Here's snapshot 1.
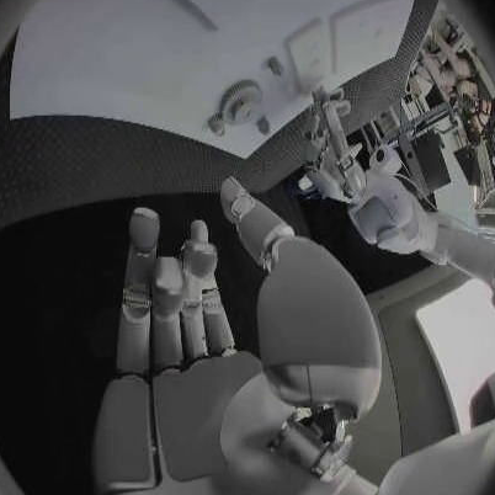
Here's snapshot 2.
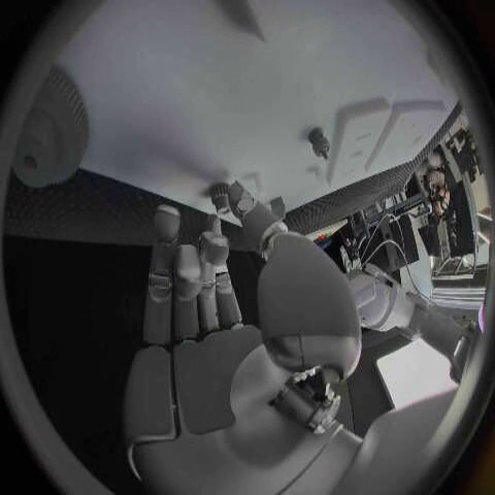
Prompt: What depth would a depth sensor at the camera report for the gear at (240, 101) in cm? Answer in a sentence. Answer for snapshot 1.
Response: That's 17.7 centimeters.

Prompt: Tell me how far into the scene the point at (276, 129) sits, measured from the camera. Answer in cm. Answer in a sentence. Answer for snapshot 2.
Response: It's 8.4 centimeters away.

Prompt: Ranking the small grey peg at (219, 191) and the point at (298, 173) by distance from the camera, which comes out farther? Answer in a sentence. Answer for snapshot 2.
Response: That's the point at (298, 173).

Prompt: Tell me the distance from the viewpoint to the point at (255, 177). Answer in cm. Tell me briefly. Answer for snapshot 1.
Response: 51.8 centimeters or so.

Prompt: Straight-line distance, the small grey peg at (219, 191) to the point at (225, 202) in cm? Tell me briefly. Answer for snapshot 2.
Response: 1.0 centimeters

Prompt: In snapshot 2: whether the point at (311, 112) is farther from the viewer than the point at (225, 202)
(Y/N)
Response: N

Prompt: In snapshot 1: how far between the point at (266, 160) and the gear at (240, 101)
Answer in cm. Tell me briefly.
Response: Around 27.5 centimeters.

